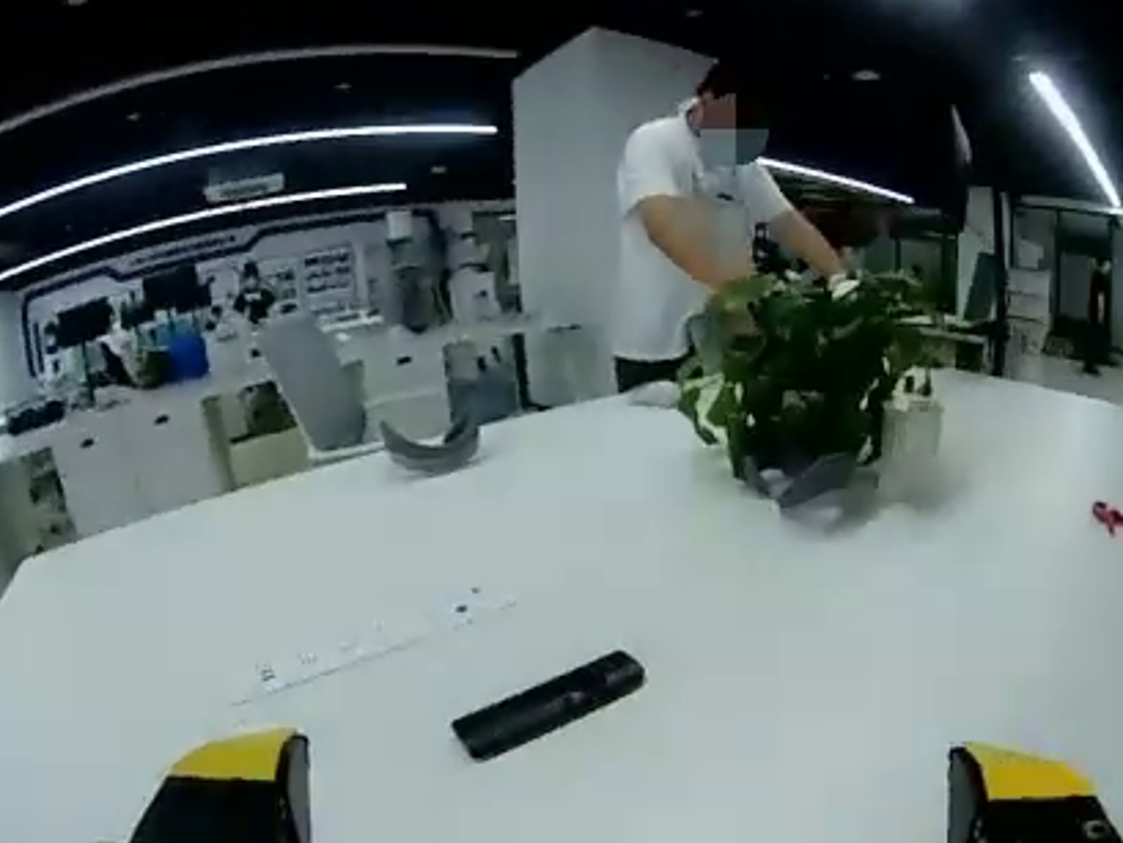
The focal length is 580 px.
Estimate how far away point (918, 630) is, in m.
0.463
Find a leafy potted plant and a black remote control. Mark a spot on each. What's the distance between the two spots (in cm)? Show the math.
Leafy potted plant: at (803, 358), depth ≈ 72.0 cm
Black remote control: at (514, 720), depth ≈ 37.6 cm
Gap across the image ≈ 43.5 cm
Depth gap = 72.0 - 37.6 = 34.4 cm
Total distance = √(gap across the image² + depth gap²) = √(43.5² + 34.4²) = 55.5 cm
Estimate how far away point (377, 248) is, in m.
4.475
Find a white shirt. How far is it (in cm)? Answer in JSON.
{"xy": [663, 157], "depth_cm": 127.5}
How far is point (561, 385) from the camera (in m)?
3.195
